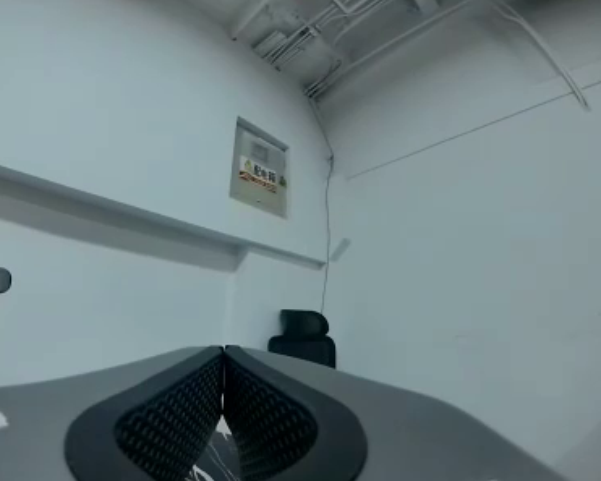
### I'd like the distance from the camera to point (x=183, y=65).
About 103.2 centimeters.

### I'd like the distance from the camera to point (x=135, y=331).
About 81.7 centimeters.

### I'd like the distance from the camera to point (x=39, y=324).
About 52.6 centimeters.

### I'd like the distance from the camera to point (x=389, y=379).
About 132.0 centimeters.

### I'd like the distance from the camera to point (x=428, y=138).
About 146.9 centimeters.

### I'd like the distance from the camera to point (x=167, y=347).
About 91.4 centimeters.

